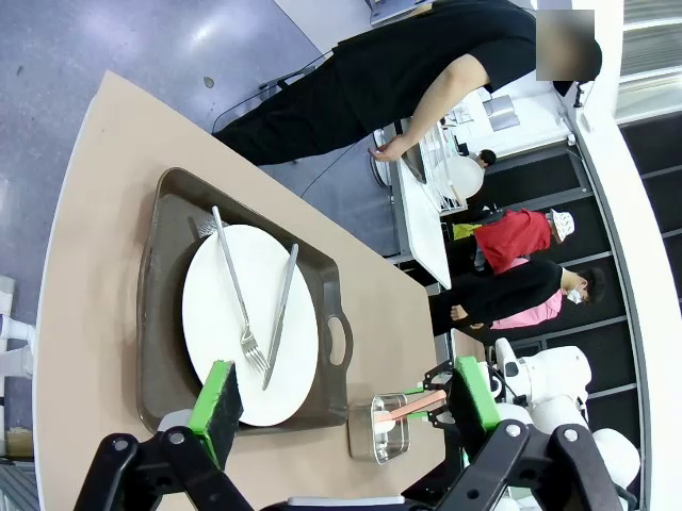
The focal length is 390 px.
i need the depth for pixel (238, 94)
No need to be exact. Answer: Roughly 2.01 m.
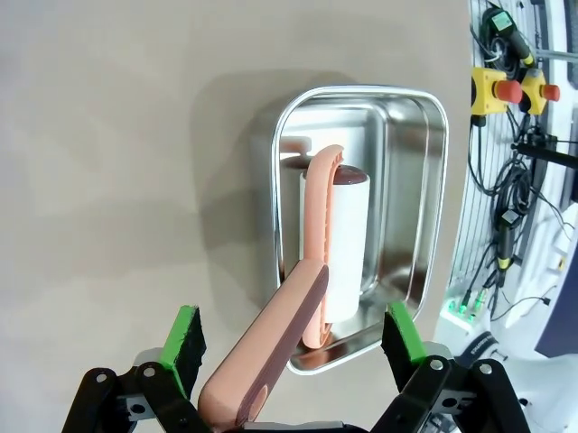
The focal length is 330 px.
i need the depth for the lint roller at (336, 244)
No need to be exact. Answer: Roughly 0.20 m.
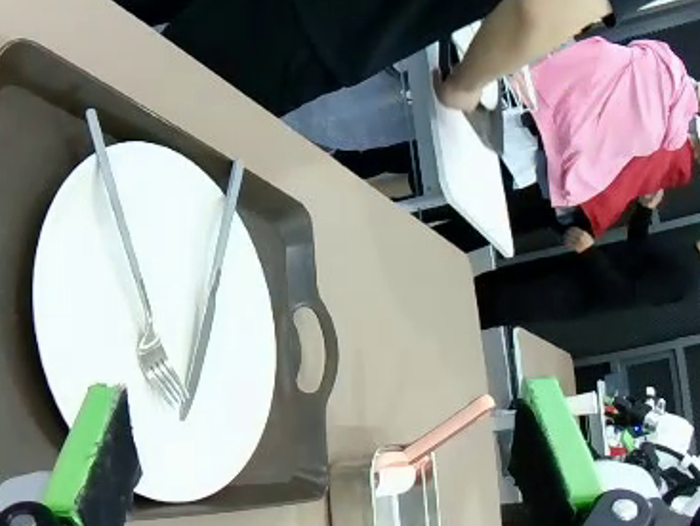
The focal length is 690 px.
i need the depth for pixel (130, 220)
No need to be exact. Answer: Roughly 0.47 m.
